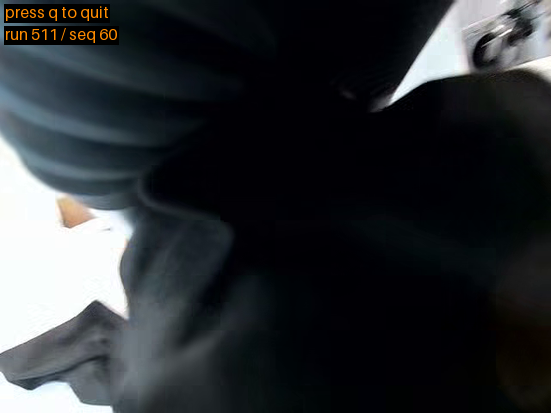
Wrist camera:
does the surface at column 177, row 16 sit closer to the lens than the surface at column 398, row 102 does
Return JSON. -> {"value": true}
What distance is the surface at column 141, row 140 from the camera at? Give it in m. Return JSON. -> {"value_m": 0.07}
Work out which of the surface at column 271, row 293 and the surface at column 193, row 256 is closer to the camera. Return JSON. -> {"value": "surface at column 271, row 293"}
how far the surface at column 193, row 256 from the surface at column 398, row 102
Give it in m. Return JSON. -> {"value_m": 0.08}
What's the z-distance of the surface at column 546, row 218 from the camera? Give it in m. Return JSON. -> {"value_m": 0.08}
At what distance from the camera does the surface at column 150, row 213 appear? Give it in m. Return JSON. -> {"value_m": 0.08}
